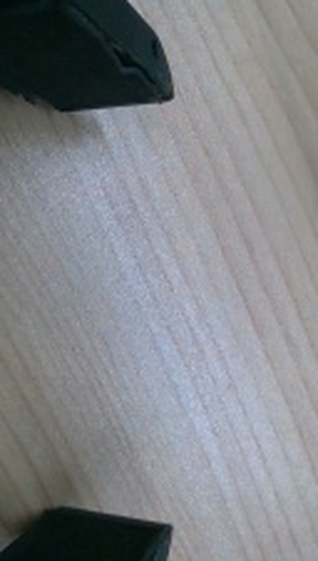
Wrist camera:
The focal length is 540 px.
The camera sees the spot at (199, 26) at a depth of 12 centimeters.
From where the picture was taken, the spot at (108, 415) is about 11 centimeters away.
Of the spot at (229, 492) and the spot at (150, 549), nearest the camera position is the spot at (150, 549).
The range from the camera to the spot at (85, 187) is 11 centimeters.
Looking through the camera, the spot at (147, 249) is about 11 centimeters away.
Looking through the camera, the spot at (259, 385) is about 13 centimeters away.
